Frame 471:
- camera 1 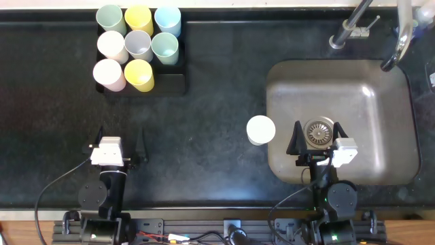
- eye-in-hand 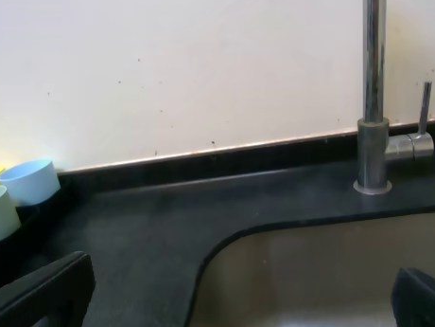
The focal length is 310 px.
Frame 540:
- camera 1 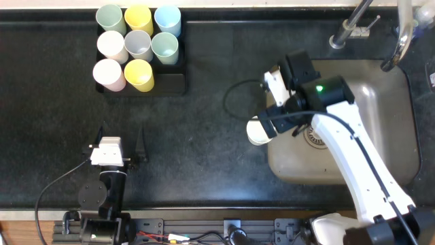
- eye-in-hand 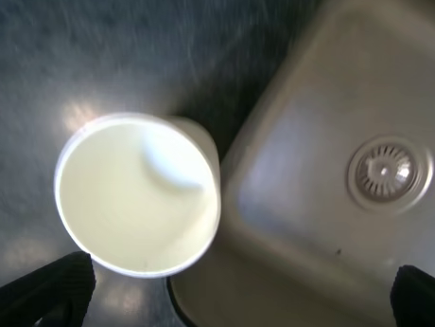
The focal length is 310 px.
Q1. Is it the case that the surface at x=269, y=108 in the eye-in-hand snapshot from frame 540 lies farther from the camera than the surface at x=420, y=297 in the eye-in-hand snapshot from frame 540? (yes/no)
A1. yes

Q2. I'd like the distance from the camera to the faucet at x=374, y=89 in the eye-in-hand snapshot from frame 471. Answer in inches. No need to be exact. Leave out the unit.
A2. 13

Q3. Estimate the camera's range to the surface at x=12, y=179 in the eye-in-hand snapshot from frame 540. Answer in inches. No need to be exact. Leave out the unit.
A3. 9

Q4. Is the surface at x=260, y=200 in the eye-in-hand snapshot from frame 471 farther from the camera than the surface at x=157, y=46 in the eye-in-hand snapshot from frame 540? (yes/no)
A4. yes

